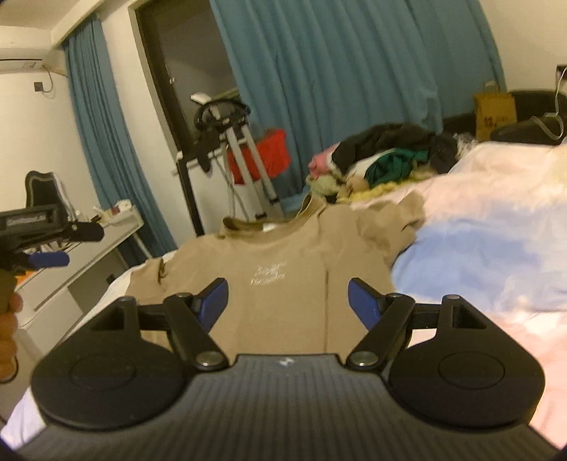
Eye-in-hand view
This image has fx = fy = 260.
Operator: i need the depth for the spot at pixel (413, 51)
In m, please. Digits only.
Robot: 1.17
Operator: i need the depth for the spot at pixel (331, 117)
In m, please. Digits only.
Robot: 1.45
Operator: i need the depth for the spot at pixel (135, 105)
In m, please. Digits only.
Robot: 1.56
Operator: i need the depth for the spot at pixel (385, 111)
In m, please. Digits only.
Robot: 1.37
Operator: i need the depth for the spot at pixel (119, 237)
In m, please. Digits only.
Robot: 1.44
